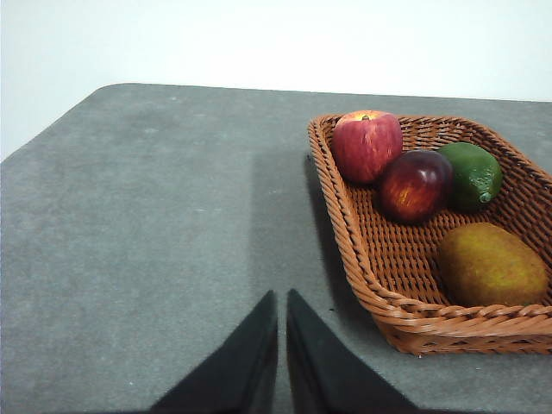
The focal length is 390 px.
The estimated depth of pixel (x=408, y=79) from the camera is 71.0 cm.
Between pixel (x=526, y=170) and pixel (x=521, y=262), the more distant from the lens is pixel (x=526, y=170).
From the lens, pixel (x=366, y=366) is about 8.0 cm away.
